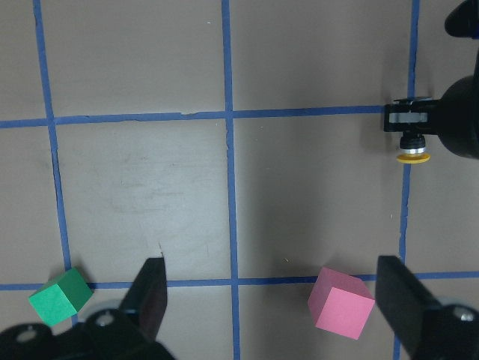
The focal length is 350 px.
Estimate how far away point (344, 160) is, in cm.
46.6
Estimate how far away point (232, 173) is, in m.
0.47
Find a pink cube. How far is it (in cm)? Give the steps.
Position in the image: (341, 301)
Edge pixels: (311, 294), (369, 313)
Apparent size = √((369 − 311)² + (313 − 294)²) = 61 px
Actual size ≈ 7.9 cm
Depth = focal length × actual size ÷ apparent size = 350 × 7.9 ÷ 61 = 45.3 cm
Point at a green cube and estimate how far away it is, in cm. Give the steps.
Position in the image: (63, 295)
Edge pixels: (49, 280), (73, 314)
Apparent size = √((73 − 49)² + (314 − 280)²) = 42 px
Actual size ≈ 5.4 cm
Depth = focal length × actual size ÷ apparent size = 350 × 5.4 ÷ 42 = 45.0 cm
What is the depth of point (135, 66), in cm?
44.5
